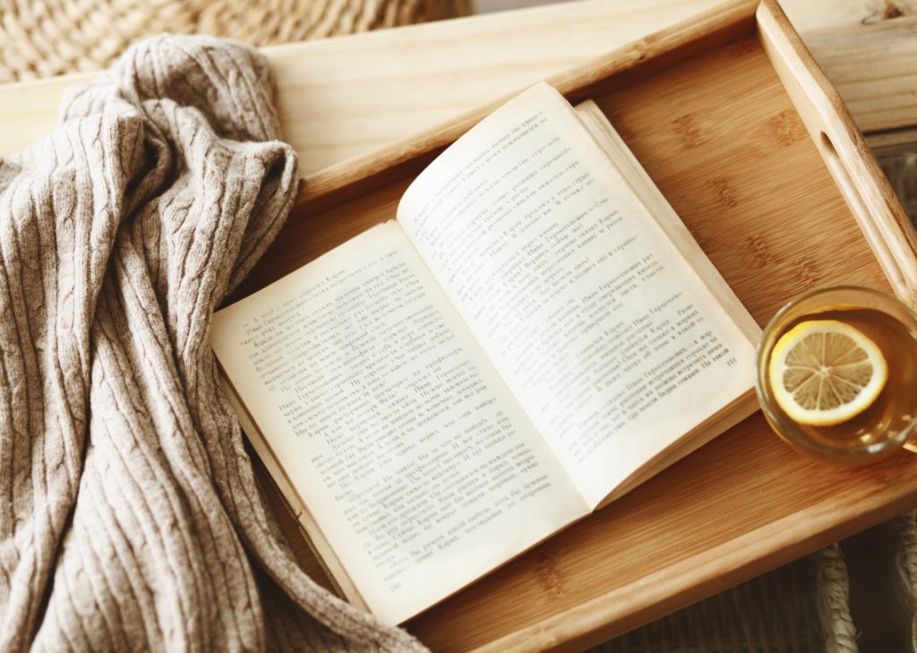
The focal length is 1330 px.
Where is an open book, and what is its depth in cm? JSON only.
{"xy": [486, 359], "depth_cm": 70.6}
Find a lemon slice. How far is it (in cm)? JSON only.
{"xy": [826, 373], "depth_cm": 65.8}
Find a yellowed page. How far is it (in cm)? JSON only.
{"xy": [574, 290], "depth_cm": 68.6}
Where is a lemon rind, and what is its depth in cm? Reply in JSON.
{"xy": [842, 409], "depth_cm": 65.2}
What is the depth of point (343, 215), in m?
0.761
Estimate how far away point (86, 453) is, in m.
0.679
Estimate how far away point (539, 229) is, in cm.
70.1
